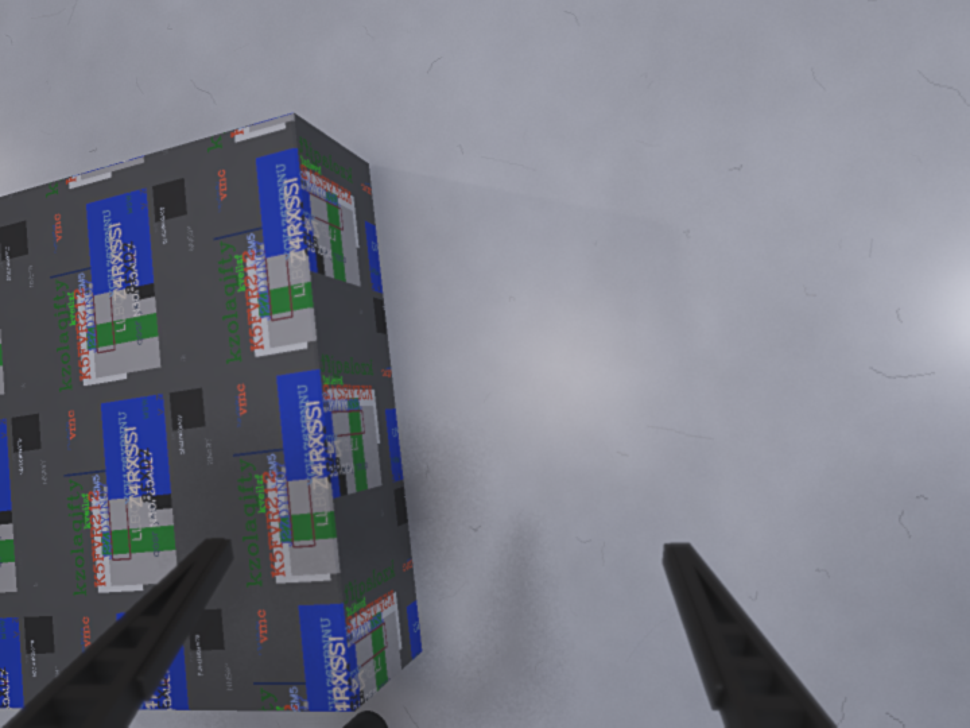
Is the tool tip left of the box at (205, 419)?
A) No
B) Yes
A)
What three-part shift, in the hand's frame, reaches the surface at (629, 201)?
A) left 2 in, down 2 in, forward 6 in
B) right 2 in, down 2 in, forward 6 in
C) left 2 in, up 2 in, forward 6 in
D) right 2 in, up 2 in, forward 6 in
D)
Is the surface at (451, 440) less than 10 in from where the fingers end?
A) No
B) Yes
B)
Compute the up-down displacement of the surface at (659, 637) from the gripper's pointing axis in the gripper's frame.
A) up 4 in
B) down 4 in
B)
